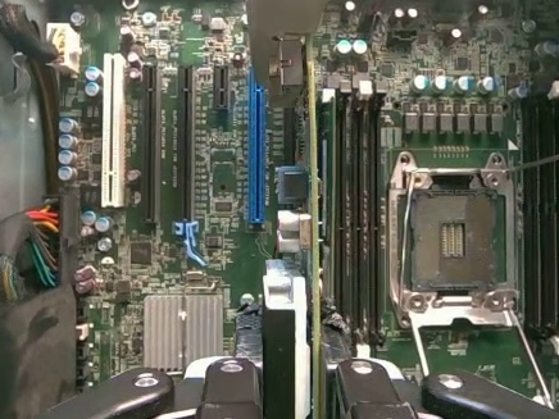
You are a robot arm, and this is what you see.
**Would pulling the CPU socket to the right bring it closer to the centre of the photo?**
no

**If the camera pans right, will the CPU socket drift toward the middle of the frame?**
yes

